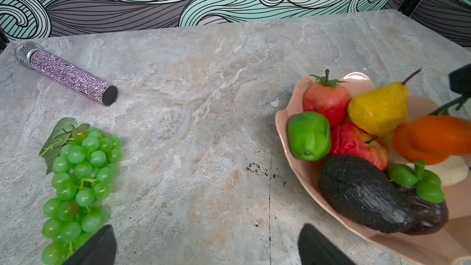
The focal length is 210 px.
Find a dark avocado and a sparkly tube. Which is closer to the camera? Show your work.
Dark avocado: at (357, 189), depth ≈ 19.3 cm
Sparkly tube: at (48, 63), depth ≈ 38.3 cm
Depths: 19.3 < 38.3
Answer: dark avocado
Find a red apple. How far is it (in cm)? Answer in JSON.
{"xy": [353, 142], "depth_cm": 23.9}
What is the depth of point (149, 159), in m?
0.305
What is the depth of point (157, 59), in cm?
46.4
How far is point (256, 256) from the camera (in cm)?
23.0
